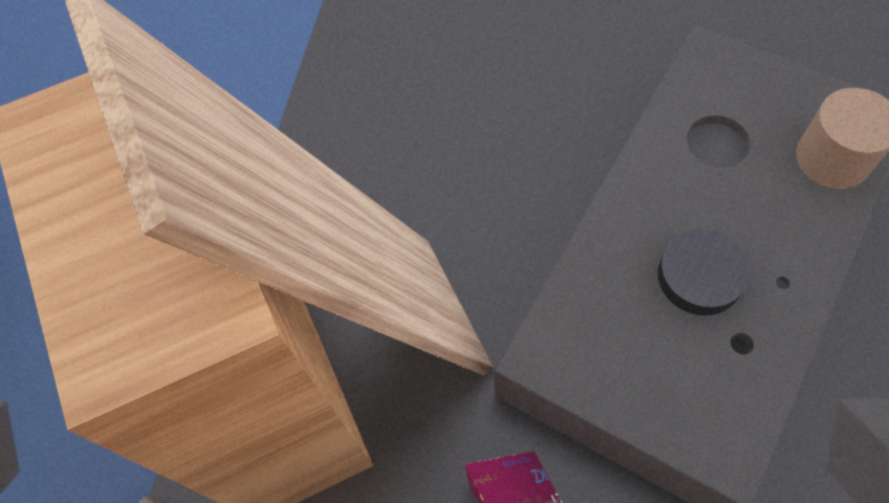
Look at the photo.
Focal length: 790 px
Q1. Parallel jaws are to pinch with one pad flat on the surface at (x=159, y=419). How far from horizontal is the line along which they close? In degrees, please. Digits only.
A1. 0

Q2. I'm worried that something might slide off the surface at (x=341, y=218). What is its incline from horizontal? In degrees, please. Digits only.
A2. 70

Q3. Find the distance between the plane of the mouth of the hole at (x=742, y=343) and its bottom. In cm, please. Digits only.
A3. 1

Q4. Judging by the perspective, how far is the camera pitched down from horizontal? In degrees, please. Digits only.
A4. 64

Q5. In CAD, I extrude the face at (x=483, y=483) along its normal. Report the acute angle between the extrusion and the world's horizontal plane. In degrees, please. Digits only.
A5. 35

